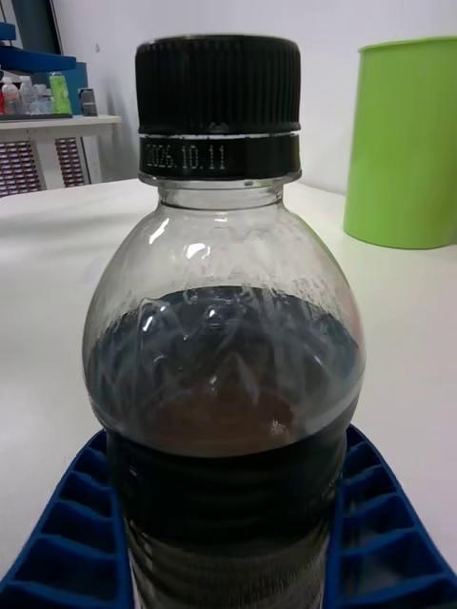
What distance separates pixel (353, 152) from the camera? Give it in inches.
19.4 inches
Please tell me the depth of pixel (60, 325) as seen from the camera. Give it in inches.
13.2 inches
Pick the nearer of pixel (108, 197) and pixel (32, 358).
pixel (32, 358)
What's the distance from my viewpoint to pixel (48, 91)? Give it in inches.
61.9 inches
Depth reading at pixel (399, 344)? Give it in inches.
11.7 inches
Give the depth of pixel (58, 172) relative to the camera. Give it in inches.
61.0 inches
